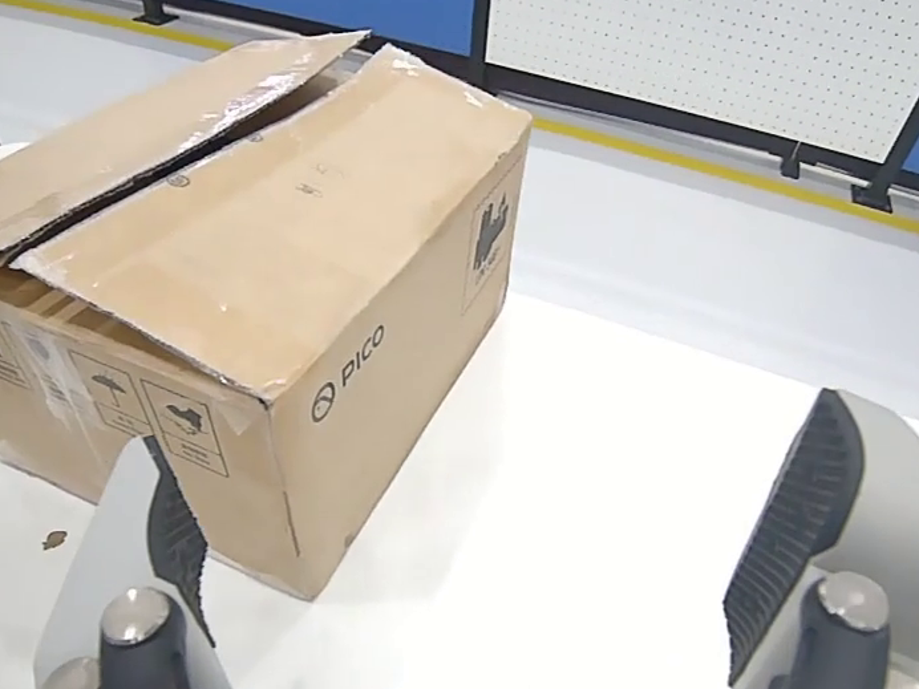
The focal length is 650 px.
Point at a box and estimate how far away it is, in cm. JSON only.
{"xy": [259, 262], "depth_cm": 28.0}
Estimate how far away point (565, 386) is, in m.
0.49
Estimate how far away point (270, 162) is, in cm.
33.1
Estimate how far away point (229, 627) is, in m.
0.34
